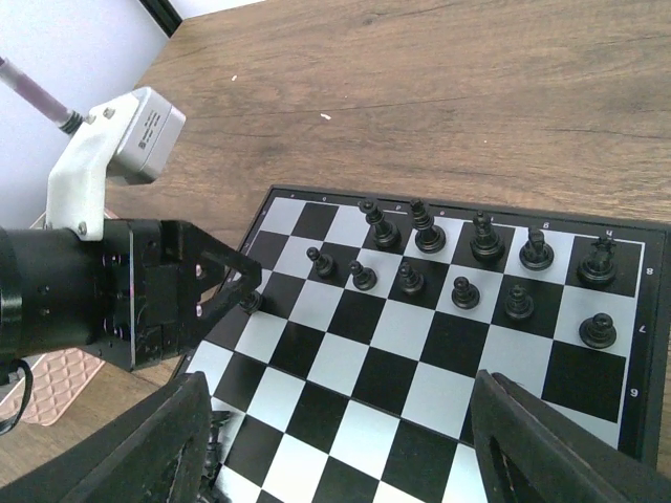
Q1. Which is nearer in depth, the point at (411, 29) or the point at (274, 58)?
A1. That's the point at (411, 29).

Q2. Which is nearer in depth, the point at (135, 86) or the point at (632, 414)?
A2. That's the point at (632, 414).

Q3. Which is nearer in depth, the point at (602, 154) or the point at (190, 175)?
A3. That's the point at (602, 154).

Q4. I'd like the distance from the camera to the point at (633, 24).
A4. Around 30.9 cm.

